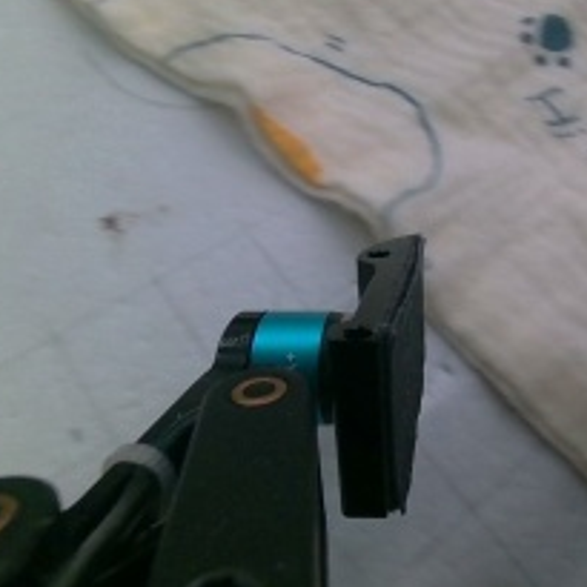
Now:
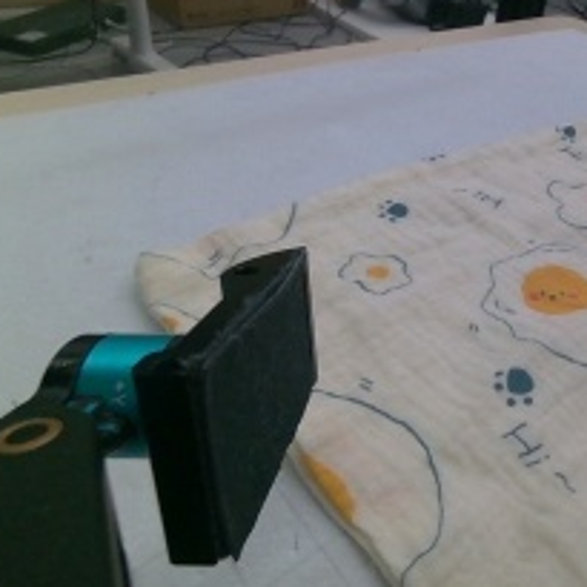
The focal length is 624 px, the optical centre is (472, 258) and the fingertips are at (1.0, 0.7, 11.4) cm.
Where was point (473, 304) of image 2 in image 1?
out of view
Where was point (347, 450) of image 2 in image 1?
[309, 114]
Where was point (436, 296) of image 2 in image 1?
out of view
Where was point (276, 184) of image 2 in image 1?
out of view
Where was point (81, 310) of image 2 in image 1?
out of view
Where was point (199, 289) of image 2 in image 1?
out of view
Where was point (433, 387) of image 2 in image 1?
[430, 44]
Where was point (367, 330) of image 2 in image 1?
out of view
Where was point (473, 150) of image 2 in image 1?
out of view
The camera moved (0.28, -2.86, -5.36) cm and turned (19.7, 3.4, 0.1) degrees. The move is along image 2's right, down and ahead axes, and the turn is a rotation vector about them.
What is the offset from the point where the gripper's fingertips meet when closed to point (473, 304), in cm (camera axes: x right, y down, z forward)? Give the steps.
In image 1: out of view, so can't triangulate
Depth by eye ~ 25.5 cm
Right of the camera = (x - centre x) * depth / focal length = (473 - 472) * 25.5 / 624 = 0.0 cm
Down from the camera = (y - centre y) * depth / focal length = (304 - 258) * 25.5 / 624 = 1.9 cm
From the fingertips = (right, down, depth) - fingertips = (0.0, 1.9, 25.5) - (1.0, 0.7, 11.4) = (-1.0, 1.2, 14.1) cm
Between the fingers? no
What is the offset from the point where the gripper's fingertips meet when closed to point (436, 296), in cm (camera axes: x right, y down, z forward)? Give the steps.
In image 1: out of view, so can't triangulate
Depth by eye ~ 25.6 cm
Right of the camera = (x - centre x) * depth / focal length = (436 - 472) * 25.6 / 624 = -1.5 cm
Down from the camera = (y - centre y) * depth / focal length = (296 - 258) * 25.6 / 624 = 1.6 cm
From the fingertips = (right, down, depth) - fingertips = (-1.5, 1.6, 25.6) - (1.0, 0.7, 11.4) = (-2.5, 0.9, 14.2) cm
Between the fingers? no
